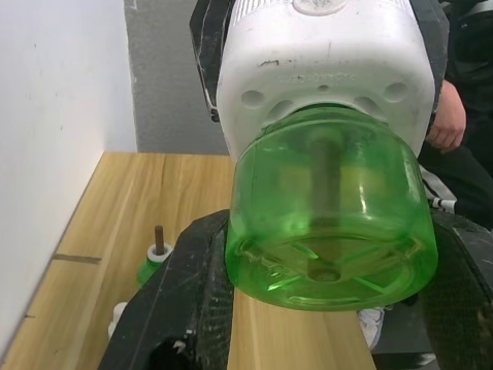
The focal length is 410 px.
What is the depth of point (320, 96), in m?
0.09
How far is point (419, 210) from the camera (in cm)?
7.5
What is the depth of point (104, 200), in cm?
47.4
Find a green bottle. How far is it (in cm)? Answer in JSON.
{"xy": [332, 234], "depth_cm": 7.0}
